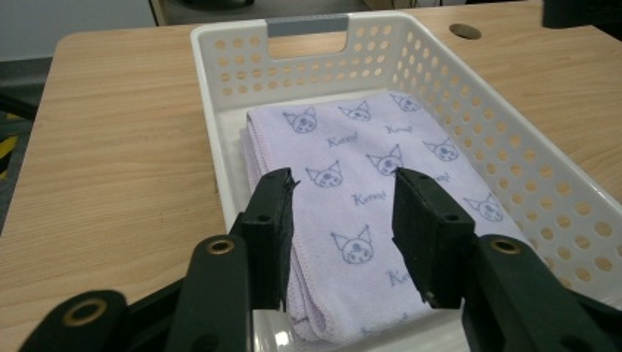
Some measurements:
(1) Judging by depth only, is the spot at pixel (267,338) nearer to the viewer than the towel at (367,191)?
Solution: Yes.
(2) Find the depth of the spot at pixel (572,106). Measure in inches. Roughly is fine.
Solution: About 15 in.
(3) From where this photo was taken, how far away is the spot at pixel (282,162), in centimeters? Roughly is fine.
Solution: About 25 cm.
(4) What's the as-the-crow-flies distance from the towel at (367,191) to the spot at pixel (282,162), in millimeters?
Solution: About 68 mm.
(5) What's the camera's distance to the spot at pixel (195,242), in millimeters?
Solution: About 232 mm.
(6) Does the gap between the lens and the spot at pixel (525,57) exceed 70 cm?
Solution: No.
